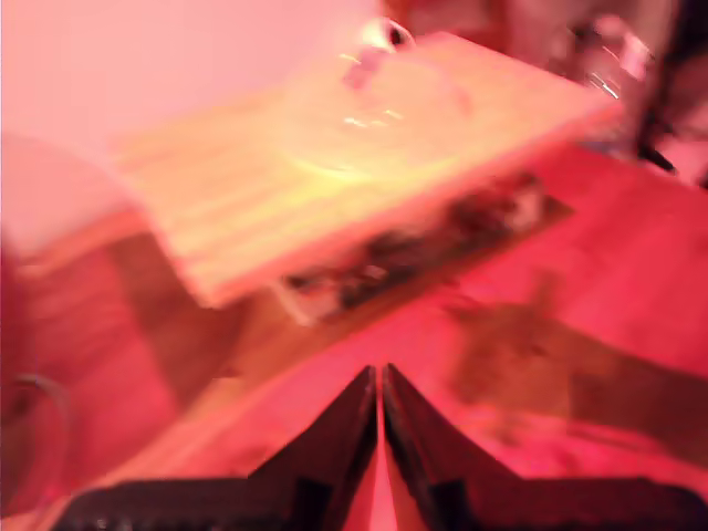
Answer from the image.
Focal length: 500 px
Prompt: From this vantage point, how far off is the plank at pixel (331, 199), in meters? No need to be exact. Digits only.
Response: 0.42

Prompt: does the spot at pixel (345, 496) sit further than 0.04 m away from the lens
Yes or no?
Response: yes

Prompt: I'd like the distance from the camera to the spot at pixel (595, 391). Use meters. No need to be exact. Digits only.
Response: 0.43

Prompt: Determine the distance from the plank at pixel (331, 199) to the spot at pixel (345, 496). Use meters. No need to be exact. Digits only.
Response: 0.35

